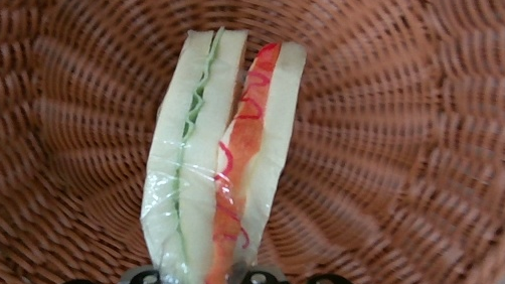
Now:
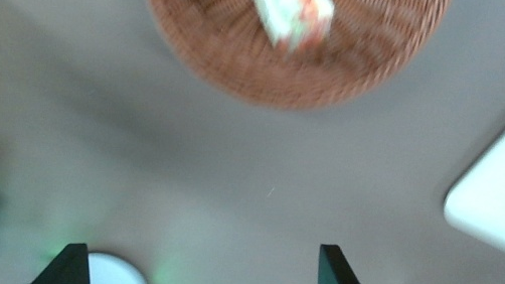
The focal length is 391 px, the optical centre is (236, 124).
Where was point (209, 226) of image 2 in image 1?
out of view
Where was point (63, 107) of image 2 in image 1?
out of view
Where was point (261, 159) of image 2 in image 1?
out of view
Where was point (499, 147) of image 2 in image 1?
out of view
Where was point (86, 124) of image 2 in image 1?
out of view
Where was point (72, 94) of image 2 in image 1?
out of view
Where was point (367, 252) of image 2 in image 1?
out of view
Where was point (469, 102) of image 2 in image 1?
out of view
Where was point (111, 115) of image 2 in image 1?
out of view
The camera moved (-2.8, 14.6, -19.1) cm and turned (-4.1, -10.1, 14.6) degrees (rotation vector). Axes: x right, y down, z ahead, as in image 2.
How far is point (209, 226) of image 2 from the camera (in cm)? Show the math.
In image 1: out of view, so can't triangulate
Estimated depth ≈ 58.7 cm
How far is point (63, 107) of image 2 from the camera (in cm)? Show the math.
In image 1: out of view, so can't triangulate
Estimated depth ≈ 52.6 cm
